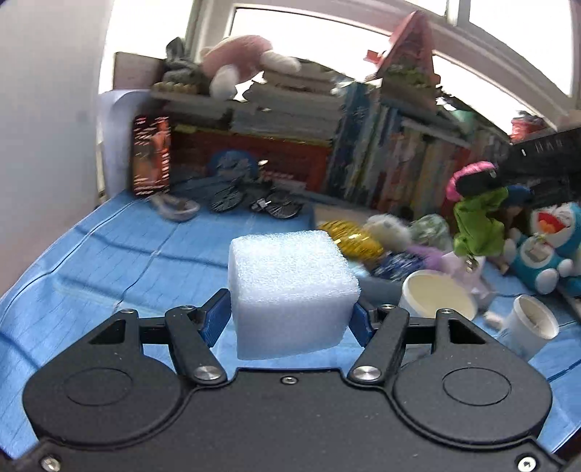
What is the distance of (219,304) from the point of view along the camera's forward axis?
118 mm

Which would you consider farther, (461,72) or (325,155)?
(461,72)

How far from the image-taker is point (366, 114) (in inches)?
20.46

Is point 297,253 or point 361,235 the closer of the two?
point 297,253

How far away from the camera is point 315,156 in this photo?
0.540 m

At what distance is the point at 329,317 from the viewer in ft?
0.386

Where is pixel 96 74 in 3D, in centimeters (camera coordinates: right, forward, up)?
(-28.4, 27.5, 22.9)

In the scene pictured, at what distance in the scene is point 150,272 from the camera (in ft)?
0.962

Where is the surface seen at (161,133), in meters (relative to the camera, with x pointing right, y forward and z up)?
(-0.249, 0.464, 0.187)

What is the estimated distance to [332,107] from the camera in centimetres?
49.2

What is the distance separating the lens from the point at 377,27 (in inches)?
22.98

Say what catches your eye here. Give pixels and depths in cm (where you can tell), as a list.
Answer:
- window [326,32]
- foam cube [290,290]: 11.2 cm

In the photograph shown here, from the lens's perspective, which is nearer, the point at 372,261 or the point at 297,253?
the point at 297,253

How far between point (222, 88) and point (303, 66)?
0.178m

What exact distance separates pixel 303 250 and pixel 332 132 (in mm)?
432

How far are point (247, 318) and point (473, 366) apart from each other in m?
0.089

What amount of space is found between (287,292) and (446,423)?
0.082 meters

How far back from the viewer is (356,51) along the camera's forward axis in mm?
642
